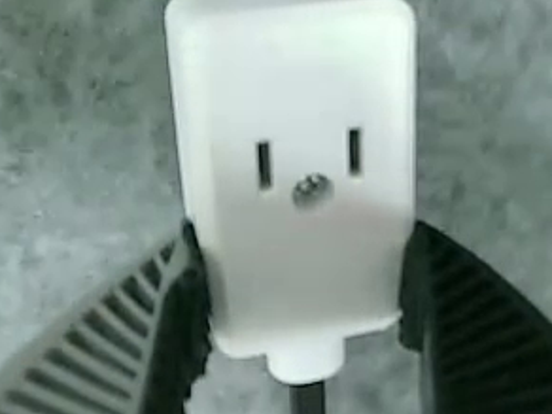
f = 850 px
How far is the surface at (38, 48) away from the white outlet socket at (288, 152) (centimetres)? Approximately 6.0 centimetres
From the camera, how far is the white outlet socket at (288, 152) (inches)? Approximately 4.5 inches
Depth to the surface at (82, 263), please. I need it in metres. Approximately 0.164 metres
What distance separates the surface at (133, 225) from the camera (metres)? Approximately 0.158 metres
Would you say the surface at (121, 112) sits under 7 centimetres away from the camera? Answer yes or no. No
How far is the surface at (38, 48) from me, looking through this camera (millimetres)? Approximately 150 millimetres
